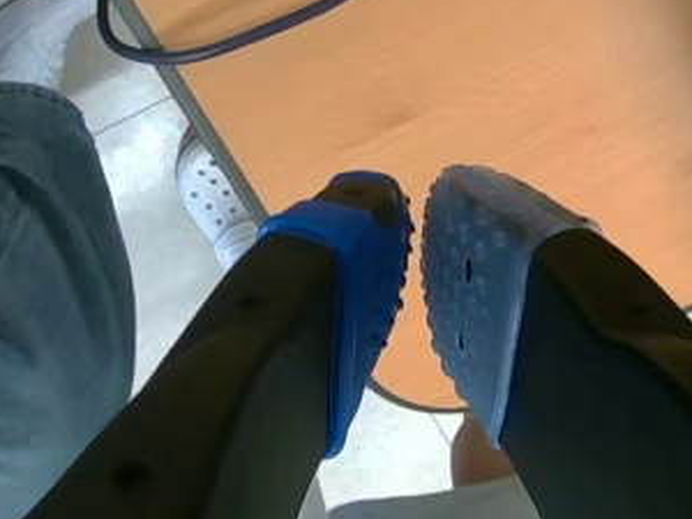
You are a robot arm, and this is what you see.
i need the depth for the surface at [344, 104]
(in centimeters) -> 36.5
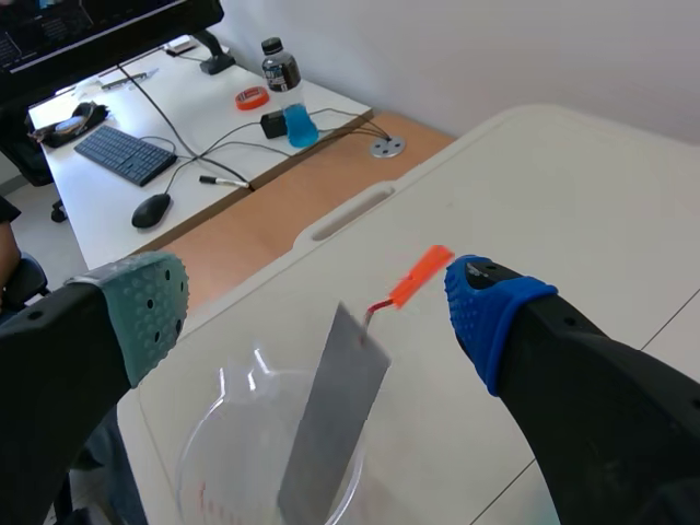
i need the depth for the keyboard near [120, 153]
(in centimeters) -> 109.6
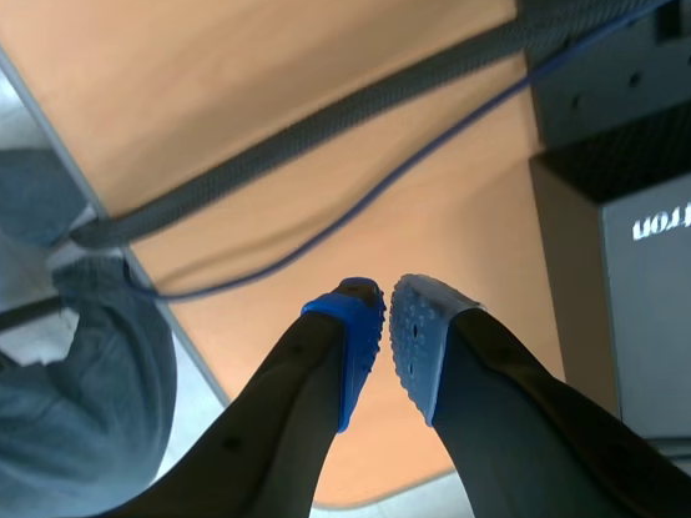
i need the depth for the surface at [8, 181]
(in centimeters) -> 74.7
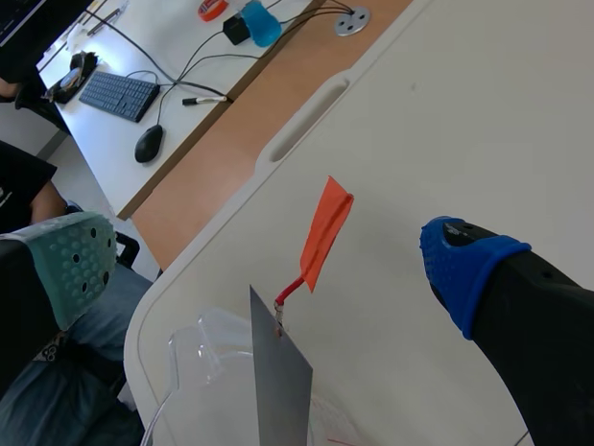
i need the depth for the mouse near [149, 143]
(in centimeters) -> 83.7
